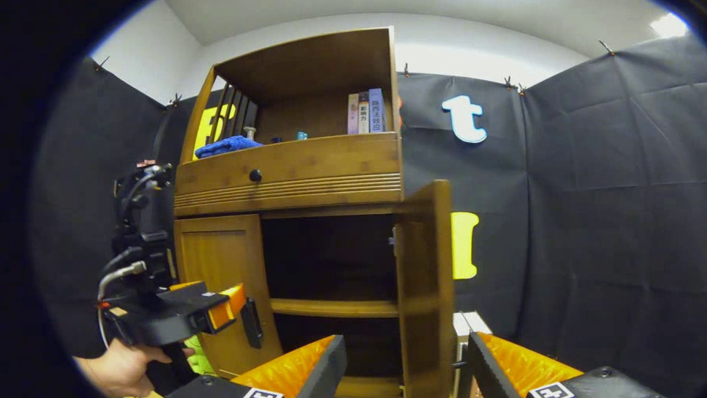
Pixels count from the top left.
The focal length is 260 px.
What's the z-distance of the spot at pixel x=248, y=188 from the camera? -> About 49.4 centimetres.
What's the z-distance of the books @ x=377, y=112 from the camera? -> About 69.9 centimetres.
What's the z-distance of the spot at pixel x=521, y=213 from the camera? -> About 91.8 centimetres.
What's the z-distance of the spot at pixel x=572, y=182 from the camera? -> About 69.6 centimetres.
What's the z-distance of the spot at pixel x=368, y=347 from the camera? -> About 71.3 centimetres.
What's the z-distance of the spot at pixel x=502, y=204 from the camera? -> About 93.1 centimetres.
